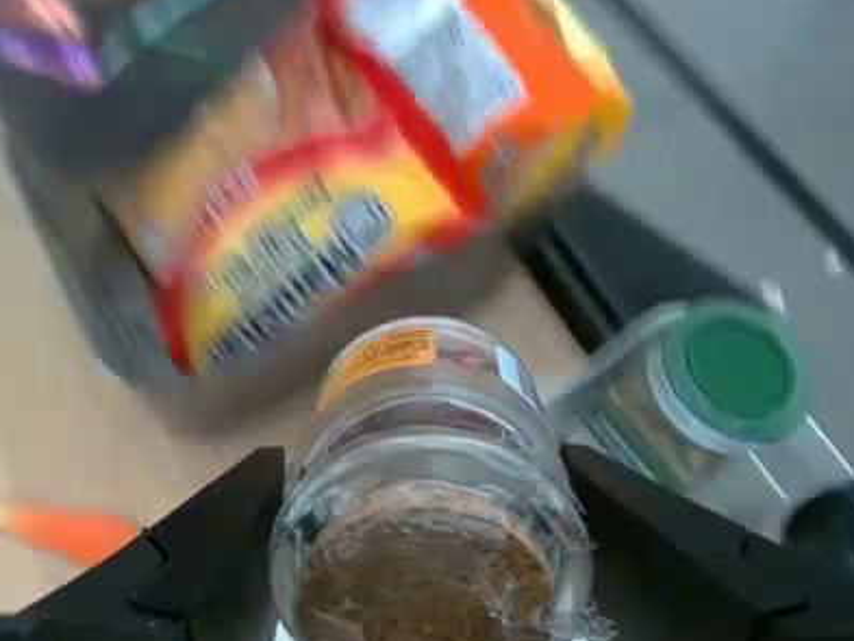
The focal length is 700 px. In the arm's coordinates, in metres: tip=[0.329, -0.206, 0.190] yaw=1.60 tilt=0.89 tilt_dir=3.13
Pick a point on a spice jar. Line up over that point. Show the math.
Spice jar: at (427, 529)
Going straight down, the gripper lands at: (416, 471)
Offset right in the picture ≈ -0.002 m
Offset up in the picture ≈ -0.017 m
Picture right, in the arm's axes = (cos(yaw), sin(yaw)) = (cos(1.60), sin(1.60)) = (-0.029, 1.000)
Picture up, in the arm's axes = (-sin(yaw), cos(yaw)) = (-1.000, -0.029)
Move = offset right × picture right + offset up × picture up = -0.002 × (-0.029, 1.000) + (-0.017) × (-1.000, -0.029) = (0.017, -0.002) m
Target = tip + move = (0.329, -0.206) + (0.017, -0.002) = (0.346, -0.208) m
Distance to move = √(0.017² + (-0.002)²) = 0.017 m
Lined up before the move (within 0.02 m)? 0.017 < 0.02, so yes
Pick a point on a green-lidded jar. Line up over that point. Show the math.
Green-lidded jar: at (731, 376)
Going straight down, the gripper lands at: (416, 471)
Offset right in the picture ≈ 0.104 m
Offset up in the picture ≈ 0.056 m
Picture right, in the arm's axes = (cos(yaw), sin(yaw)) = (cos(1.60), sin(1.60)) = (-0.029, 1.000)
Picture up, in the arm's axes = (-sin(yaw), cos(yaw)) = (-1.000, -0.029)
Move = offset right × picture right + offset up × picture up = 0.104 × (-0.029, 1.000) + 0.056 × (-1.000, -0.029) = (-0.059, 0.102) m
Target = tip + move = (0.329, -0.206) + (-0.059, 0.102) = (0.270, -0.104) m
Distance to move = √((-0.059)² + 0.102²) = 0.118 m
Lined up before the move (within 0.02 m)? 0.118 ≥ 0.02, so no
